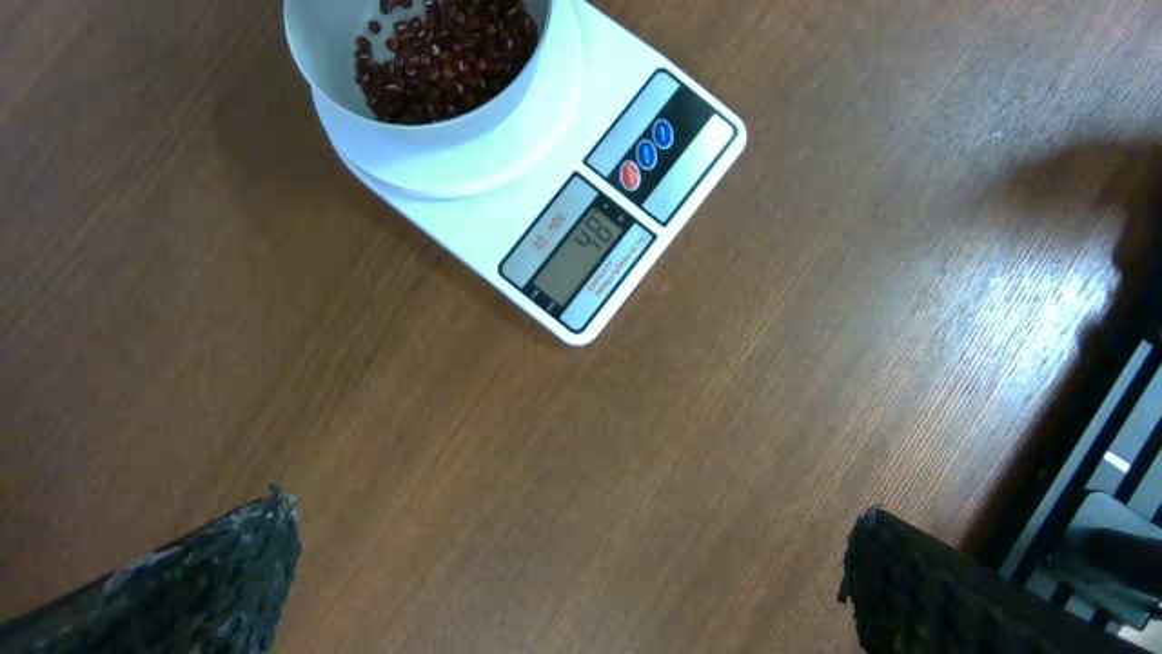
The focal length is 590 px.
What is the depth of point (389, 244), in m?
0.337
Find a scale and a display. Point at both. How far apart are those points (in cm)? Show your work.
Scale: pixel (558, 200), depth ~ 31.1 cm
Display: pixel (583, 251), depth ~ 31.1 cm
Gap in the image plane ~ 3.0 cm
Depth gap = 31.1 - 31.1 = 0.0 cm
Total distance = sqrt(gap in the image plane**2 + depth gap**2) = sqrt(3.0**2 + 0.0**2) = 3.0 cm
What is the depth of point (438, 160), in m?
0.295
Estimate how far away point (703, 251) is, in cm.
32.7
